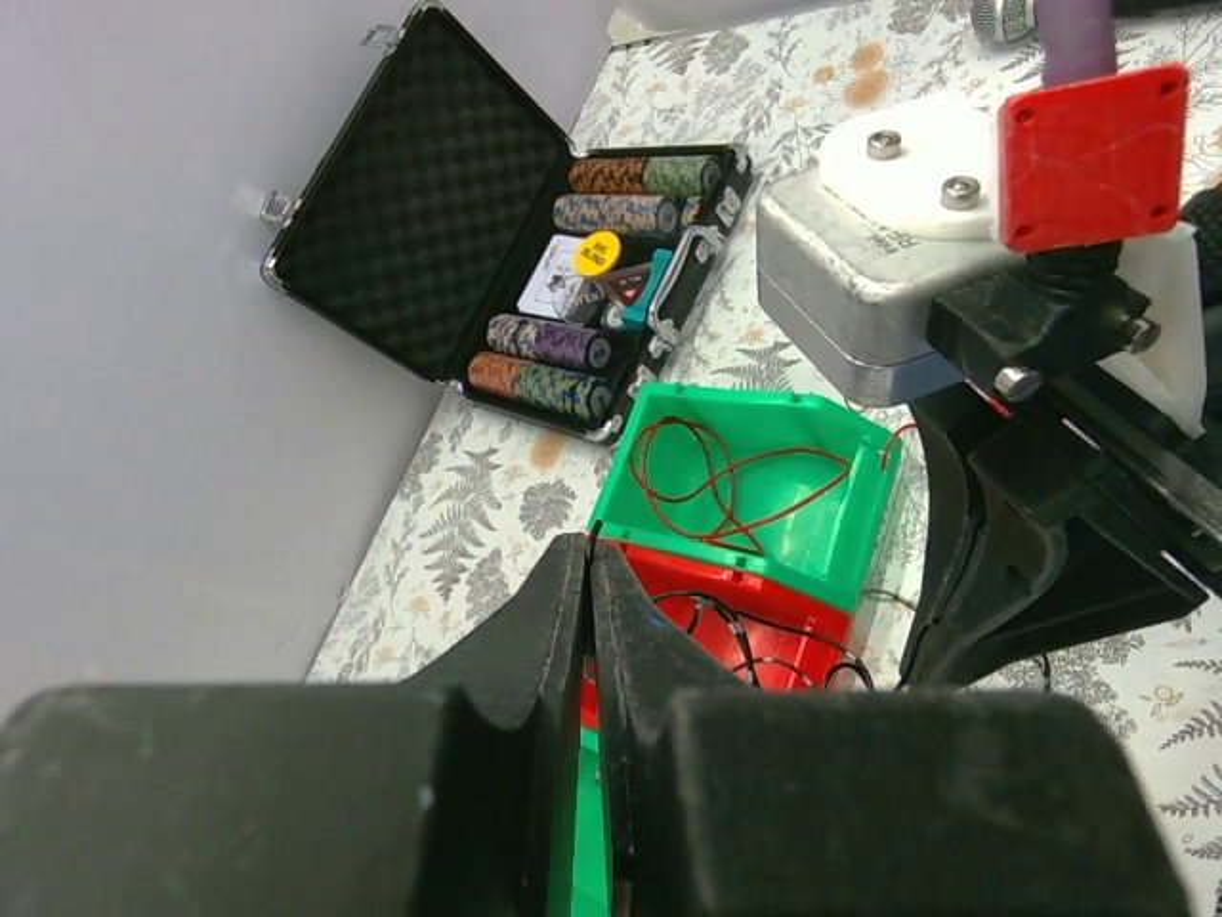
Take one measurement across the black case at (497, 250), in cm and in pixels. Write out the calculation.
Physical size: about 29.6 cm
Opposite edges: (437, 381), (556, 127)
Apparent size = sqrt((556 - 437)^2 + (381 - 127)^2) = 280 px
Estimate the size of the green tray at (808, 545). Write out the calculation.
Physical size: about 18.3 cm
Opposite edges: (623, 440), (880, 518)
Apparent size = sqrt((880 - 623)^2 + (518 - 440)^2) = 269 px
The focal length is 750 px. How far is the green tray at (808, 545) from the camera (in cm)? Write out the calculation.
Distance from the camera = focal length * physical size / apparent size = 750 * 18.3 / 269 = 51.0 cm
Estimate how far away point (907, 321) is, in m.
0.111
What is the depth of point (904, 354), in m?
0.115
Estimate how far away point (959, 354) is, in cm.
11.0
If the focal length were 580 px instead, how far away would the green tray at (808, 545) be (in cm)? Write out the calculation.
Distance from the camera = focal length * physical size / apparent size = 580 * 18.3 / 269 = 39.5 cm
